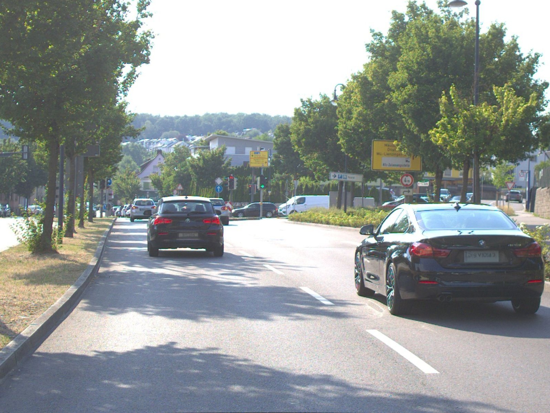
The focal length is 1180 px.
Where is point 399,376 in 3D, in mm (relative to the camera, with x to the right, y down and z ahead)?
(1041, 1400, 9833)

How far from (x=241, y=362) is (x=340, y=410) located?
8.04ft

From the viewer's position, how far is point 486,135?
27365 millimetres

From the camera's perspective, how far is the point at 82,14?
44.7 ft

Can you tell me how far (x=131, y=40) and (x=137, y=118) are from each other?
75.1ft

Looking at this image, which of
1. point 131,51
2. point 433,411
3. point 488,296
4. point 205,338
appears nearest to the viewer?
point 433,411

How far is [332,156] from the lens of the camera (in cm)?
6568

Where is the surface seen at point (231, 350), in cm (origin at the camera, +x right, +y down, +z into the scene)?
(-42, 136, 1128)

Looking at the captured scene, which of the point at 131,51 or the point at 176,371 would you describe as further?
the point at 131,51

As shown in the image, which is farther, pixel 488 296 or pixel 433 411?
pixel 488 296

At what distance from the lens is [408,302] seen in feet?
46.0

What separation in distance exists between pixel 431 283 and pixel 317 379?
4.00 metres

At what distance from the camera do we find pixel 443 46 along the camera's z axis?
35.8 m

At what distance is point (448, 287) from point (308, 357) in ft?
10.0

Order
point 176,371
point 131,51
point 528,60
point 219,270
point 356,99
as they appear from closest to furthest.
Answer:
point 176,371 → point 219,270 → point 131,51 → point 528,60 → point 356,99

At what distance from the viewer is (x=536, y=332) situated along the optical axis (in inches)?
509

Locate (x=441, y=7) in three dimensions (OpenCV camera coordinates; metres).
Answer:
(6.50, -7.74, 46.19)

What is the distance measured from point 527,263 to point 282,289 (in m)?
6.07

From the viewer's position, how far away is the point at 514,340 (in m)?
12.3

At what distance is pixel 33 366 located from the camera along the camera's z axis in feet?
33.4

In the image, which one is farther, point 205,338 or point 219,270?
point 219,270

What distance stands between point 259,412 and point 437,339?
4227mm

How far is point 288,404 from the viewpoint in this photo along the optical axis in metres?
8.47
